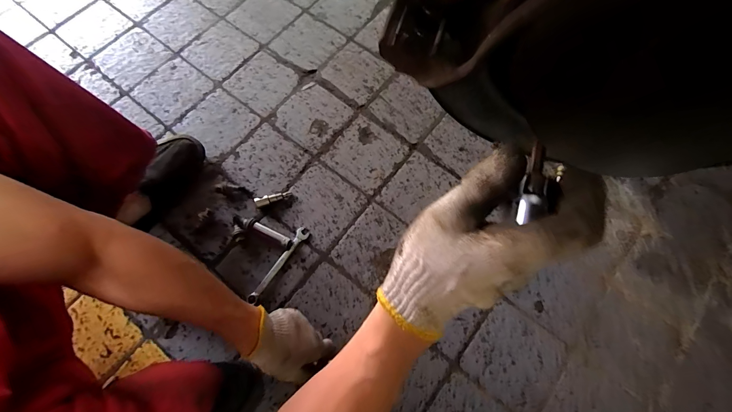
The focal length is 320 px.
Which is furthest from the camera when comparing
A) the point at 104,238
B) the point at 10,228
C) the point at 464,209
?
the point at 104,238

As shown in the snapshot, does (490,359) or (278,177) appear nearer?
(490,359)

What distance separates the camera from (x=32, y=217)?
0.26m

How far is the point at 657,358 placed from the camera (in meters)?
0.57

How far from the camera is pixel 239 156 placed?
0.70 m

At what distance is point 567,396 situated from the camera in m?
0.55

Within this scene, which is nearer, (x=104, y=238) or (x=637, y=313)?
(x=104, y=238)

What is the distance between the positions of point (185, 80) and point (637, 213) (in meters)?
1.06

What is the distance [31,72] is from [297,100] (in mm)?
465

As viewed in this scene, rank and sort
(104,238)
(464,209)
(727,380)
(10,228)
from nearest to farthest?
(464,209), (10,228), (104,238), (727,380)

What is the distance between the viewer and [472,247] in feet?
0.67

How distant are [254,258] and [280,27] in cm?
60.0

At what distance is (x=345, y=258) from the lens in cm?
63.4

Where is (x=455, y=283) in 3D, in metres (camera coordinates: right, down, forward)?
(0.058, 0.051, 0.208)

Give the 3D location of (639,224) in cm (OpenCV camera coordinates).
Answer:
(56.4, 3.9, 65.6)

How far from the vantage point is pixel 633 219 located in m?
0.66

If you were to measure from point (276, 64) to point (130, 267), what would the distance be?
60.1cm

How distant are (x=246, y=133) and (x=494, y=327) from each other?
65.3 centimetres

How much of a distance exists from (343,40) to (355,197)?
429 millimetres

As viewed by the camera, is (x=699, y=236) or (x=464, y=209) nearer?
(x=464, y=209)

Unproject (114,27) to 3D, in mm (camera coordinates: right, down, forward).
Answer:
(-671, -476, 850)

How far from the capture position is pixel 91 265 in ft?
1.07

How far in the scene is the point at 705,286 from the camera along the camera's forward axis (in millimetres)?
613
